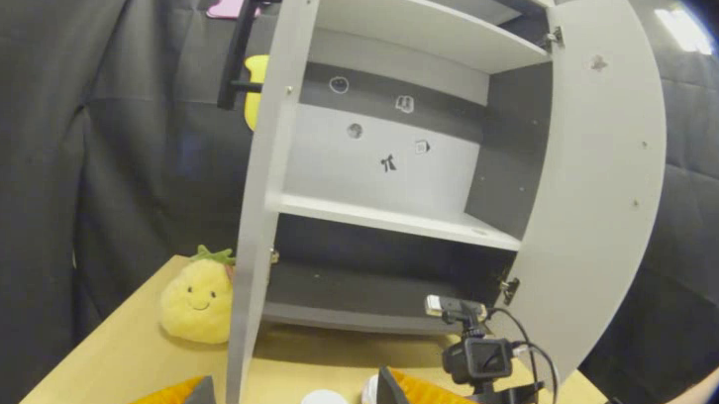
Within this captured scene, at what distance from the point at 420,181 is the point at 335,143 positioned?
0.835ft

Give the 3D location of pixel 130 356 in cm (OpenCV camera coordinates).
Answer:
(-39.8, 31.8, 39.0)

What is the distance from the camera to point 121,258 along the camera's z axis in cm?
81.1

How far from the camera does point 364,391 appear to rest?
46.4cm

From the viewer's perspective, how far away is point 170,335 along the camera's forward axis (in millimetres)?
497

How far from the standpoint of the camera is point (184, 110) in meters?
0.748

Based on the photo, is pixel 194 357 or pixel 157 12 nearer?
pixel 194 357

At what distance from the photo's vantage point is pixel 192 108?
2.462ft

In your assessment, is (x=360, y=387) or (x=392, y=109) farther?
(x=392, y=109)

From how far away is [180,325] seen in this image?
481mm

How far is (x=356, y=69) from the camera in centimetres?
76.5

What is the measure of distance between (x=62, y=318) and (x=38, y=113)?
75.4cm

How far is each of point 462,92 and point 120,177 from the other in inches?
41.20

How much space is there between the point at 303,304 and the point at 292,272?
0.477 feet

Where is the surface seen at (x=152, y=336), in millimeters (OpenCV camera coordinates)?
(-400, 303, 472)

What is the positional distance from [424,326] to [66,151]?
103.2 centimetres

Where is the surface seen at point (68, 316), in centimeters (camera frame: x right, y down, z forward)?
(-91.4, 41.3, 62.4)

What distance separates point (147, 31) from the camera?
0.646m

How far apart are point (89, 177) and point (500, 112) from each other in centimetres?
123.5

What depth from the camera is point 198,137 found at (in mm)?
772

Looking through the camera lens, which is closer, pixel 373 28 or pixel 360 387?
pixel 360 387
